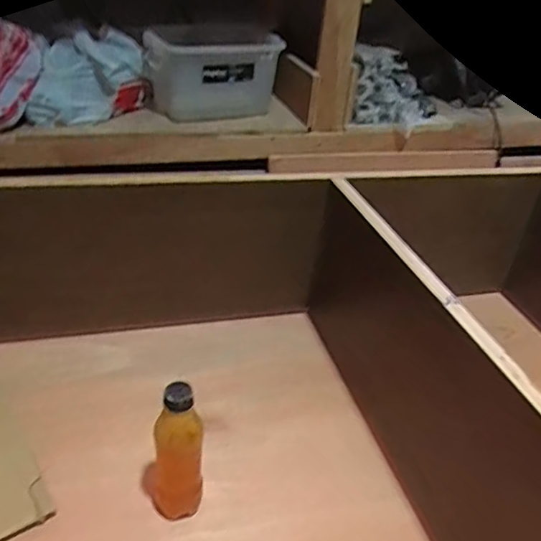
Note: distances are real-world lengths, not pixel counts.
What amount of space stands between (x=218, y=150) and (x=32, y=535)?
0.924 metres

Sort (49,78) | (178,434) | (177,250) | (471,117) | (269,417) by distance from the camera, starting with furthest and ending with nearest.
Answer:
(471,117) > (49,78) > (177,250) > (269,417) > (178,434)

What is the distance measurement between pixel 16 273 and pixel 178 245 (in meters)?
0.244

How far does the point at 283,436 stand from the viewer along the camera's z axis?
74.4cm

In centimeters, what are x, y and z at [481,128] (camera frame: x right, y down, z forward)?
(57.1, -38.6, 149.5)

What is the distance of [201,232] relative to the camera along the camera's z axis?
866 millimetres

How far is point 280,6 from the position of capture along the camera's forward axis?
5.536 feet

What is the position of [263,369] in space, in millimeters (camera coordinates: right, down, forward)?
(-11, 156, 867)

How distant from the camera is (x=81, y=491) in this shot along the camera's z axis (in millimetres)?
657

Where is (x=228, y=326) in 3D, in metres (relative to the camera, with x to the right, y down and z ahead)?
(-0.072, 0.096, 0.941)

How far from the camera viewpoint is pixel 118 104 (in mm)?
1298

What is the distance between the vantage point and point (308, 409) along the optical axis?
0.788 meters

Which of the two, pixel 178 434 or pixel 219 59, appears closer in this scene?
pixel 178 434

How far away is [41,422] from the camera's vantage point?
0.760 metres

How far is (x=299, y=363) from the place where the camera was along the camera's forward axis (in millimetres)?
876

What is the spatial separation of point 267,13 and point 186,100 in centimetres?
61.1

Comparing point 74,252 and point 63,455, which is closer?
point 63,455

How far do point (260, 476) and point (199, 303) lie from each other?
1.088 ft

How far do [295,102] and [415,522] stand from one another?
44.74 inches

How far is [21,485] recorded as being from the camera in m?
0.691

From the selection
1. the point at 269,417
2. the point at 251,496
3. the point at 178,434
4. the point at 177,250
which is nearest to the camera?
the point at 178,434

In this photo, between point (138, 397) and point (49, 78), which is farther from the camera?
point (49, 78)

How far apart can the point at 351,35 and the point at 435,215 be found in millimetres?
544
